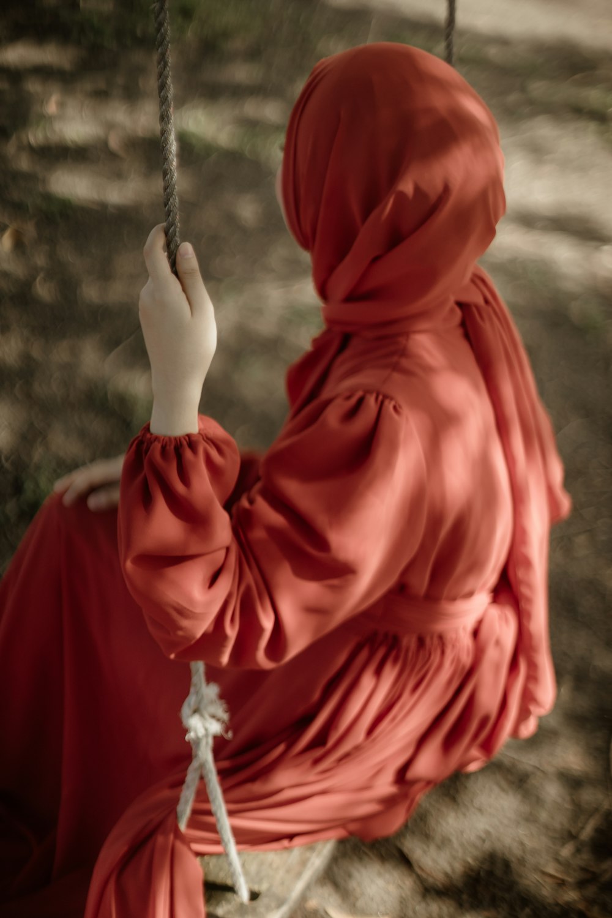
Question: How long is the rope knot, as best you can tell?
Answer: The longest measurement of the rope knot is around 0.09 metres.

Question: What's the depth of the waist tie in this frame?
Answer: The distance between the camera and the waist tie comes out to 1.57 metres.

Question: Can you estimate how wide the waist tie actually is?
Answer: The waist tie has a width of 0.04 metres.

